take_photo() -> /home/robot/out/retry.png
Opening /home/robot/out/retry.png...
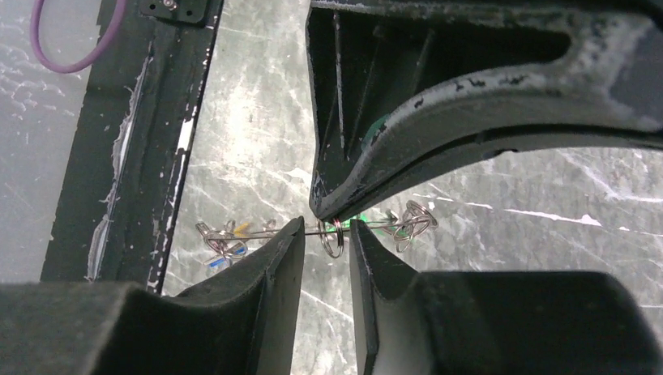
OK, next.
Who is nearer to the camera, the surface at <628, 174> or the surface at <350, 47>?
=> surface at <350, 47>
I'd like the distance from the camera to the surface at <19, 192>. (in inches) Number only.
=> 14.3
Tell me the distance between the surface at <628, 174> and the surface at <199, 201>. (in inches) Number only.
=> 17.6
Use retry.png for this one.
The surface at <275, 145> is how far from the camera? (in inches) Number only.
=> 14.4
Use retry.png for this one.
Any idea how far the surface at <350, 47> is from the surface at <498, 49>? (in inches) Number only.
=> 2.0
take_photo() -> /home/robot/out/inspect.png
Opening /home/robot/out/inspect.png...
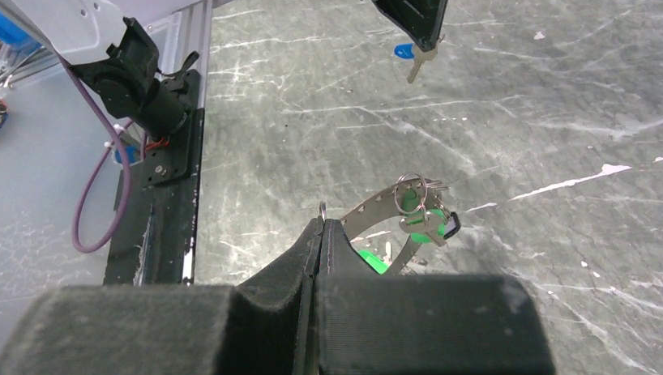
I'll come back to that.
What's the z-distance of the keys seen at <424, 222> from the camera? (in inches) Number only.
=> 7.1
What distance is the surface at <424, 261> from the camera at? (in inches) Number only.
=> 12.3
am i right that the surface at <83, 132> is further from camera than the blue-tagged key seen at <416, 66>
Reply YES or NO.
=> YES
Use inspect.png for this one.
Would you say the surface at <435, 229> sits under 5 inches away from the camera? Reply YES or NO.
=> NO
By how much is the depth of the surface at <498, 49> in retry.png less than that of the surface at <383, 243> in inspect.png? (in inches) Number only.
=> 10.6
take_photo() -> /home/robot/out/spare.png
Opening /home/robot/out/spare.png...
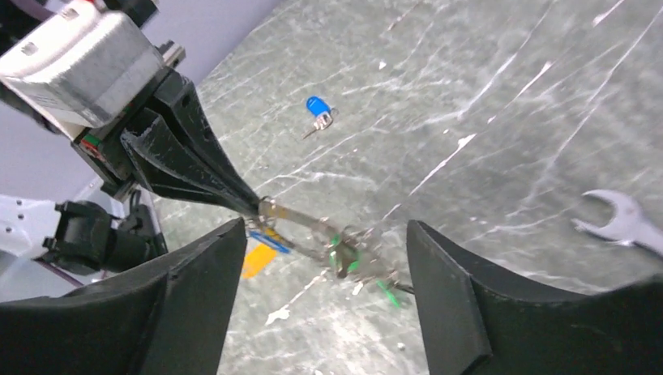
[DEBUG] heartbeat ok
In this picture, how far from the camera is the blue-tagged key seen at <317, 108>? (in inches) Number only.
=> 20.4
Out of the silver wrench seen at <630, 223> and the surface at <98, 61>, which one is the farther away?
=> silver wrench seen at <630, 223>
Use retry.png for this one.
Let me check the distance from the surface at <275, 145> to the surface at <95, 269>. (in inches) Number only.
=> 8.6
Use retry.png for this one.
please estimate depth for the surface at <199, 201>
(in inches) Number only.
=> 14.3
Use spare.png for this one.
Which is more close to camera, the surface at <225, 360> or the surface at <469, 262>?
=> surface at <469, 262>
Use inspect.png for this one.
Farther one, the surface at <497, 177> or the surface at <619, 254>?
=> surface at <497, 177>
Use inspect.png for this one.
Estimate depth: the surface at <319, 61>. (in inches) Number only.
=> 18.8
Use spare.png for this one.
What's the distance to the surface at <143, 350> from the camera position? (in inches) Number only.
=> 2.9
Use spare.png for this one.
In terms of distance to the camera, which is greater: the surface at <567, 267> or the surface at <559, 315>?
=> surface at <567, 267>
